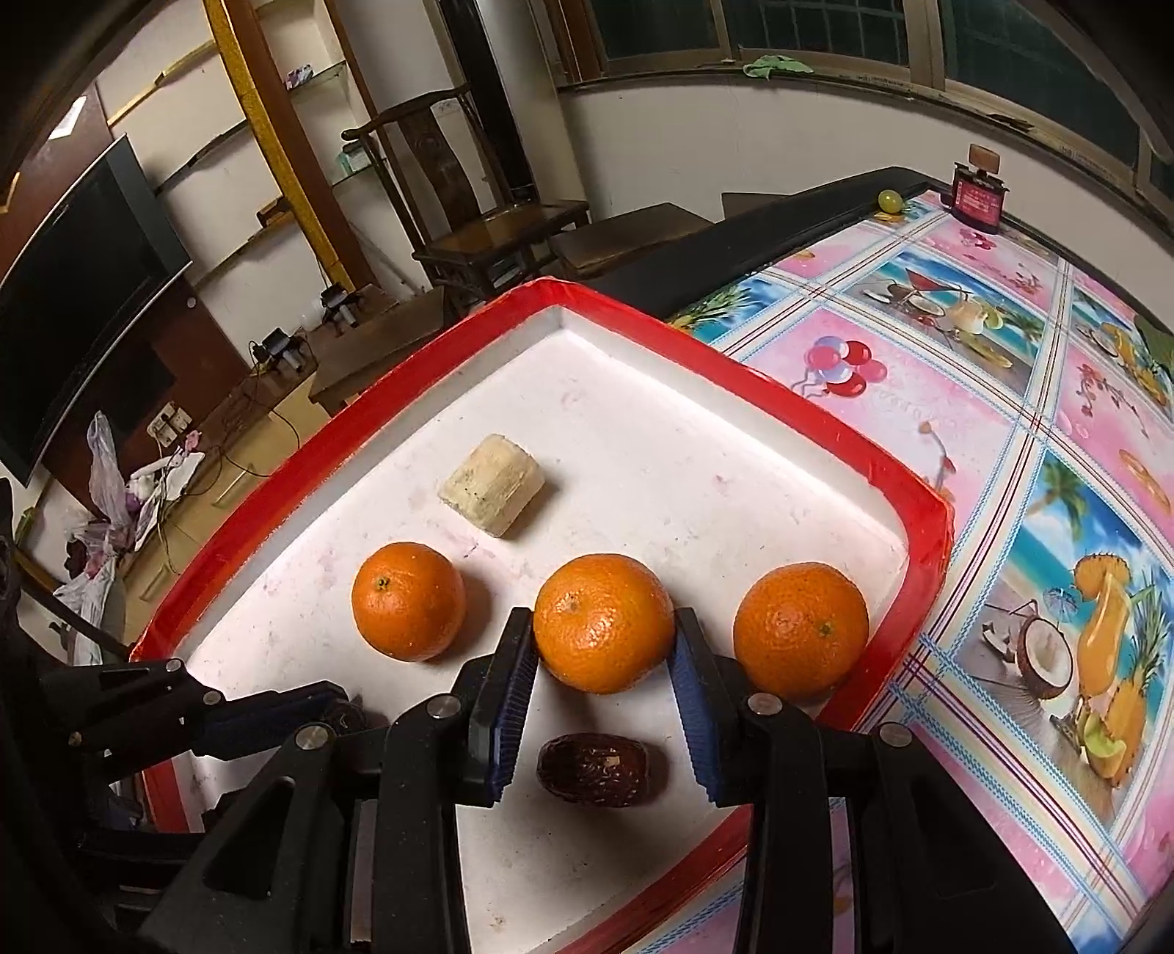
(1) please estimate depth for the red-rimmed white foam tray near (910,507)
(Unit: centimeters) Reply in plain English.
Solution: Measured from the camera, the red-rimmed white foam tray near (910,507) is 11.8 cm away.
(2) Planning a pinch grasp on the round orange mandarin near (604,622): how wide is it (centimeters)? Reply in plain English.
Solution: A grasp on the round orange mandarin near (604,622) requires a jaw opening of about 3.5 cm.
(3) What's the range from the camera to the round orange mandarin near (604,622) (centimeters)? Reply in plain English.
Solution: The depth of the round orange mandarin near (604,622) is 10.0 cm.
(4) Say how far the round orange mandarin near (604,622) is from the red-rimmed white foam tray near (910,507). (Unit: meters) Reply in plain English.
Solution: Straight-line distance, the round orange mandarin near (604,622) to the red-rimmed white foam tray near (910,507): 0.102 m.
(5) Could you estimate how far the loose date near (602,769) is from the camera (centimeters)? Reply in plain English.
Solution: The distance between the lens and the loose date near (602,769) is 9.7 cm.
